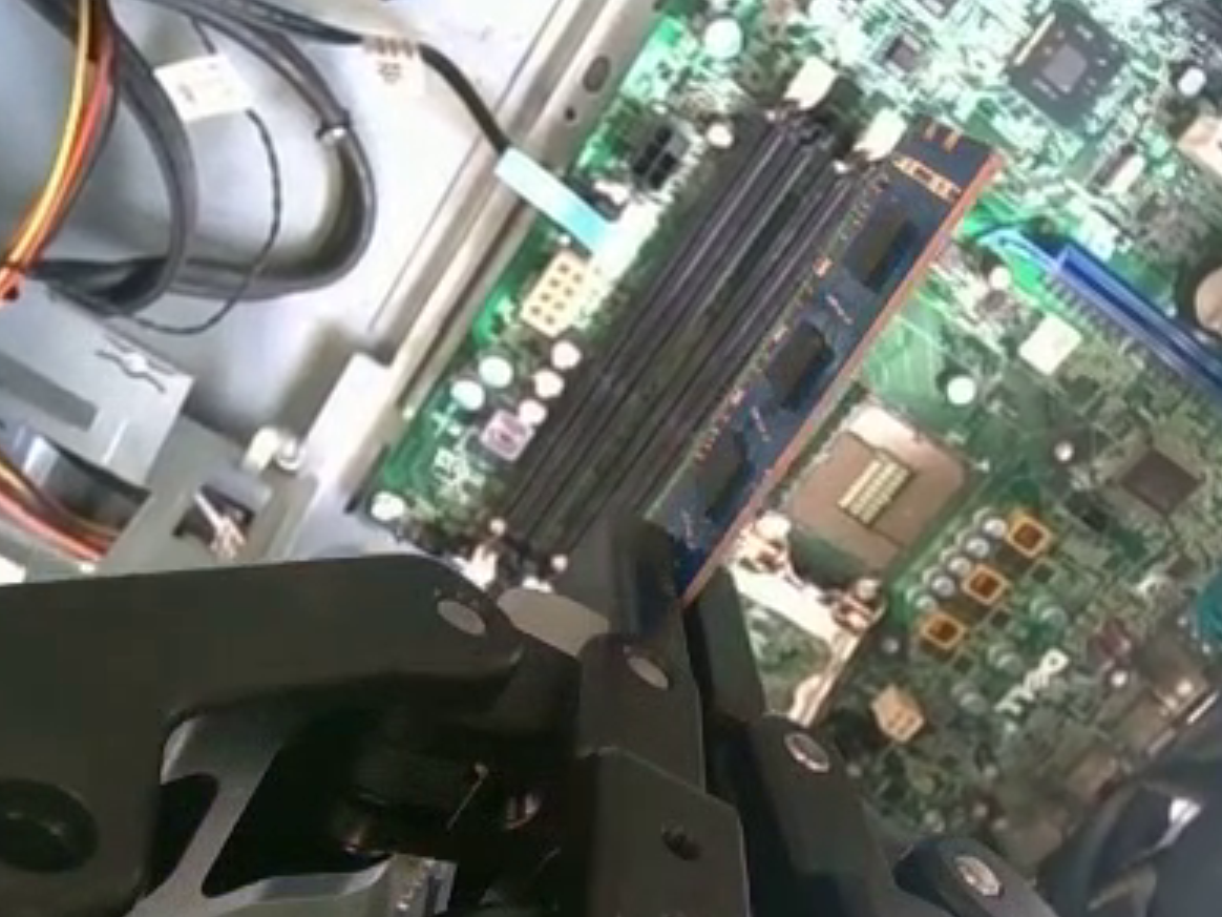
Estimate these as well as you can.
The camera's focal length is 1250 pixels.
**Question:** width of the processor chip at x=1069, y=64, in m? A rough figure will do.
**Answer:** I'd estimate 0.02 meters.

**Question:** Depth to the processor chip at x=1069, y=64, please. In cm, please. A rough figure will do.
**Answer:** Around 30 centimeters.

